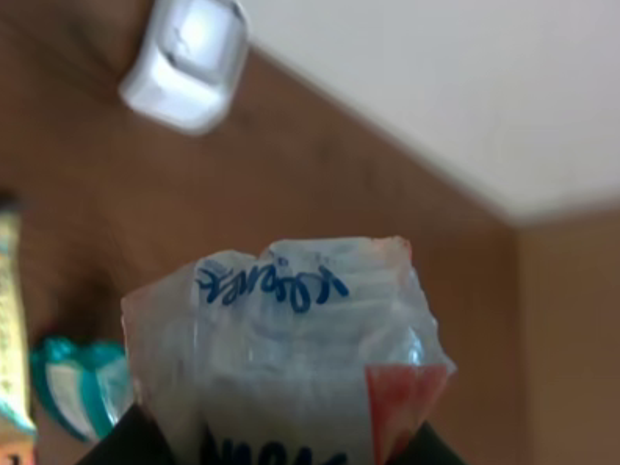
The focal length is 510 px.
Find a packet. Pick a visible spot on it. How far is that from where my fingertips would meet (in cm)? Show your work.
Where the fingertips would meet: at (256, 371), depth: about 9.5 cm
Packet: at (291, 365), depth: about 6.4 cm
Ahead = object depth - fingertip depth = 6.4 - 9.5 = -3.1 cm
Right of the fingertips: about 0.5 cm
Down from the fingertips: about -1.2 cm
Straight-line distance = sqrt(ahead^2 + right^2 + down^2) = sqrt((-3.1)^2 + 0.5^2 + (-1.2)^2) = 3.4 cm
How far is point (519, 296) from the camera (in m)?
0.96
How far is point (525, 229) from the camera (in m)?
0.98
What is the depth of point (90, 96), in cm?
47.4
